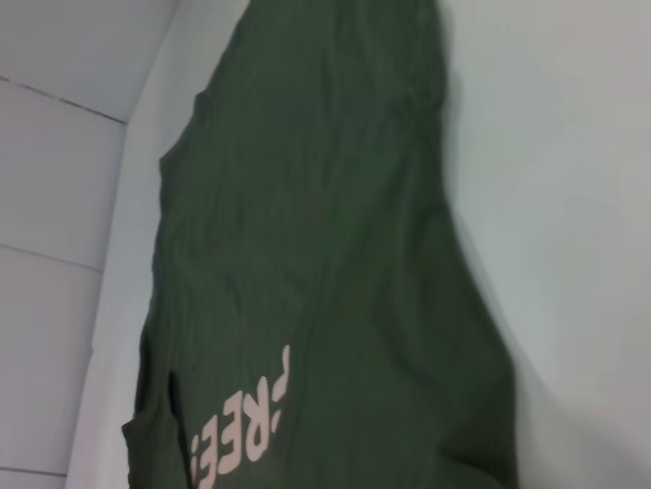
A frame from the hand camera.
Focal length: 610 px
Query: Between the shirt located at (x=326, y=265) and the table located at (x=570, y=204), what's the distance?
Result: Approximately 6 inches.
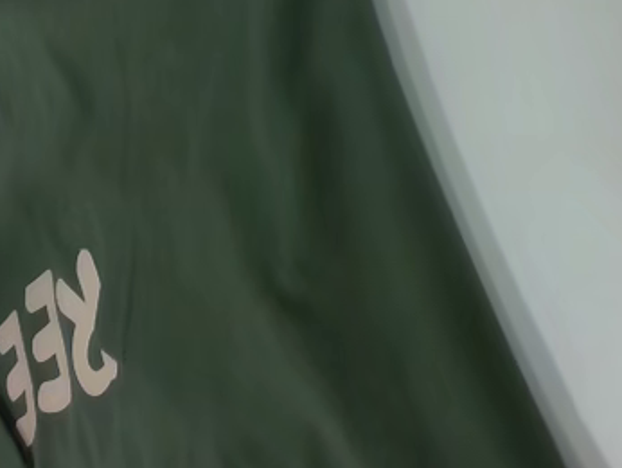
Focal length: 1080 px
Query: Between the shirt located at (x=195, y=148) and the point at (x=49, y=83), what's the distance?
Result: Approximately 4 inches.
